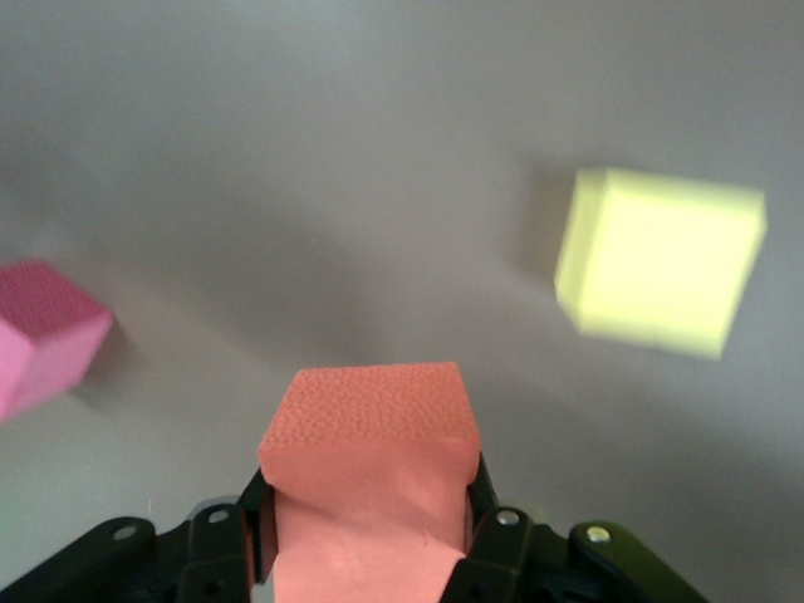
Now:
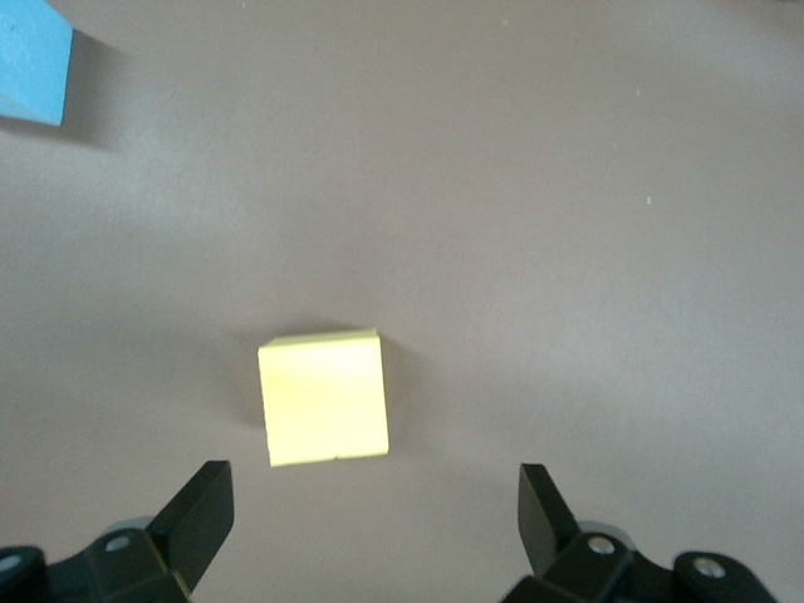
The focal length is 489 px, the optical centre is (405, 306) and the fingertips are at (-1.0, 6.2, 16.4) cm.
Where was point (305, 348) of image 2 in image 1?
[669, 199]
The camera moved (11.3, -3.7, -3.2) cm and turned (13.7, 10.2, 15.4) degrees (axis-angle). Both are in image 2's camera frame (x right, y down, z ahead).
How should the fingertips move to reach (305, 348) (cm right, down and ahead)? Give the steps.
Match in image 1: (669, 199)
Lens distortion: small
Corrected for the turn = (669, 199) rotated by (-13.7, -10.2, -15.4) degrees = (541, 272)
Disparity in x = 541 - 305 = 236 px
Pixels from centre = 541 - 405 = 136 px
Depth = (focal length · move right - pixels from centre · move ahead) / disparity = (489 · 11.3 - 136 · (-3.2)) / 236 = (5525.7 - (-435.2)) / 236 = 5960.9 / 236 = 25.3 cm
Right of the camera = (x - centre x) · depth / focal length = (305 - 405) · 25.3 / 489 = -5.2 cm
Down from the camera = (y - centre y) · depth / focal length = (348 - 306) · 25.3 / 489 = 2.2 cm
From the fingertips = (right, down, depth) - fingertips = (-5.2, 2.2, 25.3) - (-1.0, 6.2, 16.4) = (-4.2, -4.0, 8.9) cm
Between the fingers? no
